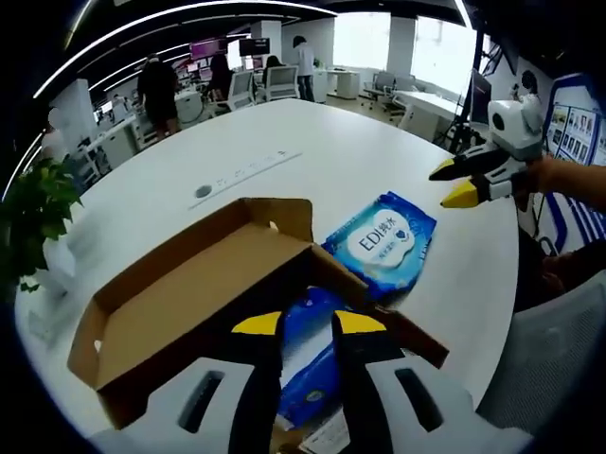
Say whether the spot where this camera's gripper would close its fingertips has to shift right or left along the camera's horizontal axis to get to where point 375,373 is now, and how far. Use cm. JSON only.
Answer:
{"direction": "right", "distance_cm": 2.5}

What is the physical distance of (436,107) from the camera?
141.9 cm

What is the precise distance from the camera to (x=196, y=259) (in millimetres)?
235

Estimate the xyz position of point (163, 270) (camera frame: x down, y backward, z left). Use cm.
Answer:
(6.3, -22.0, 20.5)

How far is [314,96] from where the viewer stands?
3388 mm

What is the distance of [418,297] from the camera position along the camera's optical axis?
0.227m

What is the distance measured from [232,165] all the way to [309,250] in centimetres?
36.7

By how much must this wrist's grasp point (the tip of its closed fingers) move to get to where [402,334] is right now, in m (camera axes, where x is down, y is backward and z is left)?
(0.037, -0.008, -0.078)

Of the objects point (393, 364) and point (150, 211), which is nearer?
point (393, 364)

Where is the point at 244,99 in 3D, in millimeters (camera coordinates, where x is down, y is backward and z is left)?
(-1600, -2091, 829)

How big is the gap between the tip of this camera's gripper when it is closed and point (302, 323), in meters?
0.056

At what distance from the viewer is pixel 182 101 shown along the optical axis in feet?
6.347

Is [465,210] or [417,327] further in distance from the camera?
[465,210]

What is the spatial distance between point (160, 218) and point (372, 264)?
39.1 cm

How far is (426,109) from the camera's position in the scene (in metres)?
1.525

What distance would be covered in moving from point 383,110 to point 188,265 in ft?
15.076

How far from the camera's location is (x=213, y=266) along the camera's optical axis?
202mm

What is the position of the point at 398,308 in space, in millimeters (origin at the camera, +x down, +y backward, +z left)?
(104, -219, -110)

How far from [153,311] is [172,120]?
2734mm

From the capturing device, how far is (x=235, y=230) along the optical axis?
11.08 inches

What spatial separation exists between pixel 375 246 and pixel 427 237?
0.089 metres

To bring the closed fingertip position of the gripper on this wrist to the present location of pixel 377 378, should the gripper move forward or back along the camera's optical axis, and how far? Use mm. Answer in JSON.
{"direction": "back", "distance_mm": 74}

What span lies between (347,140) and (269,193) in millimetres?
311

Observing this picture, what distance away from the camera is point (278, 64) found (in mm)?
2210

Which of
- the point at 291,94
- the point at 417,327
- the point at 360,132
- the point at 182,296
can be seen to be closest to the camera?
the point at 417,327

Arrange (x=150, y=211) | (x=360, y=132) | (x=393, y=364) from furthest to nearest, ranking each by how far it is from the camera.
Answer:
(x=360, y=132) > (x=150, y=211) > (x=393, y=364)

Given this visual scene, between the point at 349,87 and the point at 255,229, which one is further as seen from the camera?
the point at 349,87
